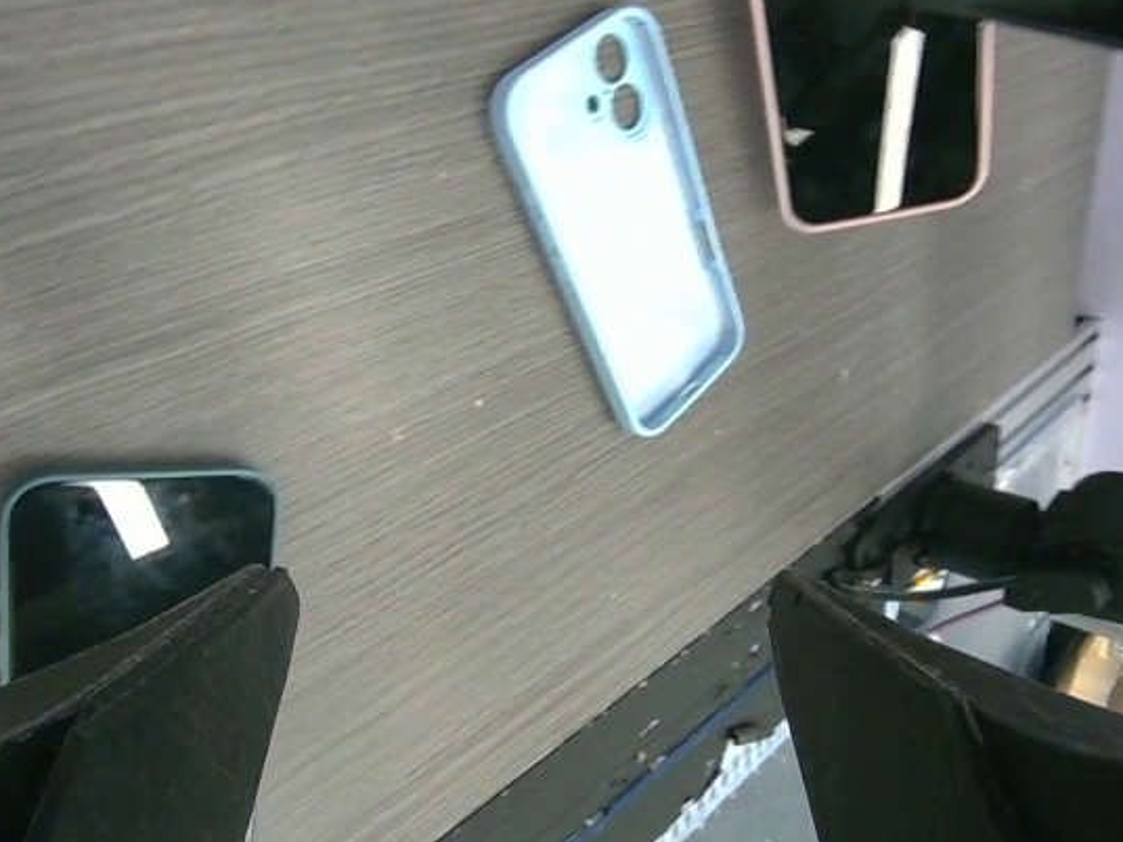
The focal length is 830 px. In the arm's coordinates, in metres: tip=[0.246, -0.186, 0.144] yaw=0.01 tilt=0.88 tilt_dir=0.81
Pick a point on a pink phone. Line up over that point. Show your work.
Pink phone: pixel (872, 101)
Where the gripper would land: (248, 446)
Error right in the image ≈ 0.245 m
Error up in the image ≈ 0.114 m
Image right, in the arm's axes = (cos(yaw), sin(yaw)) = (cos(0.01), sin(0.01)) = (1.000, 0.010)
Image up, in the arm's axes = (-sin(yaw), cos(yaw)) = (-0.010, 1.000)
Move = error right · image right + error up · image up = 0.245 · (1.000, 0.010) + 0.114 · (-0.010, 1.000) = (0.244, 0.116) m
Goal = tip + move = (0.246, -0.186) + (0.244, 0.116) = (0.490, -0.070) m
Distance to move = √(0.244² + 0.116²) = 0.270 m
Lined up before the move (within 0.02 m)? 0.270 ≥ 0.02, so no
